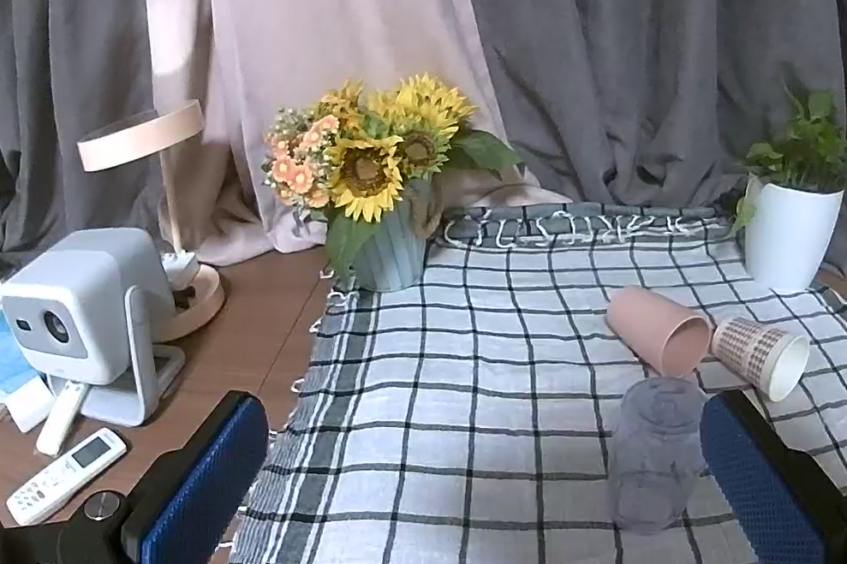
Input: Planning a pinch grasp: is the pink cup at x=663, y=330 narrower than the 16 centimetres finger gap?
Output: yes
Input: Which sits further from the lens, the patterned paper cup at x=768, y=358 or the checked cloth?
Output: the patterned paper cup
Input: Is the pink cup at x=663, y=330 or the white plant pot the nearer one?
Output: the pink cup
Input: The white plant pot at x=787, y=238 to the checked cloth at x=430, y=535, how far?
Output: 56.1 centimetres
